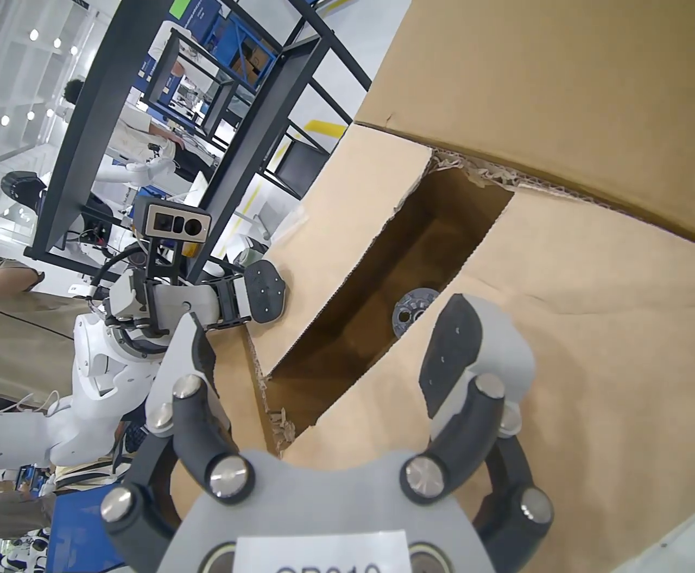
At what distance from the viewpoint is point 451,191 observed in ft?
0.647

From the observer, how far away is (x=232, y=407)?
23.3 cm

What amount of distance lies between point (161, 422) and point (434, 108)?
0.214m

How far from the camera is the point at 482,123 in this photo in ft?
0.446

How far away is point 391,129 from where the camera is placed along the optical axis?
195 millimetres

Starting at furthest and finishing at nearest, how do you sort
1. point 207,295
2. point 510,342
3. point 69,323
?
1. point 69,323
2. point 207,295
3. point 510,342

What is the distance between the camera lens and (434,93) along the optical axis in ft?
0.547

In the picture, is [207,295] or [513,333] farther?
[207,295]

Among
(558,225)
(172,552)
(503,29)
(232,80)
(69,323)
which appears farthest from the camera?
(232,80)

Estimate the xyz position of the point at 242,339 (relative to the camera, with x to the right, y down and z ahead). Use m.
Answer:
(-0.097, 0.052, 0.269)

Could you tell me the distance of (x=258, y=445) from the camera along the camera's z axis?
198 millimetres

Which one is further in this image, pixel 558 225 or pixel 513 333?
pixel 558 225

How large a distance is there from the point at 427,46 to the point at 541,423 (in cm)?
24.5

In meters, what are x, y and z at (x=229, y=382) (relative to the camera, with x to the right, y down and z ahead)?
(-0.103, 0.089, 0.251)

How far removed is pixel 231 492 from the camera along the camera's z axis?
0.054 metres

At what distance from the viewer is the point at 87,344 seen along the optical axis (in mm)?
273

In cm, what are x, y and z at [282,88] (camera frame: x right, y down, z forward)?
(-14.4, -52.7, 65.9)

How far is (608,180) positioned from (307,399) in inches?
9.95

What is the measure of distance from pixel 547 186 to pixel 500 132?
39 millimetres

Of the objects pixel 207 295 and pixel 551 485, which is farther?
pixel 207 295

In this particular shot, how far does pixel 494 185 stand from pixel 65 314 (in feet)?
3.357

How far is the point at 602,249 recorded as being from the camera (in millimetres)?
90

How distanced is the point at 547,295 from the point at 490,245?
3.4 centimetres
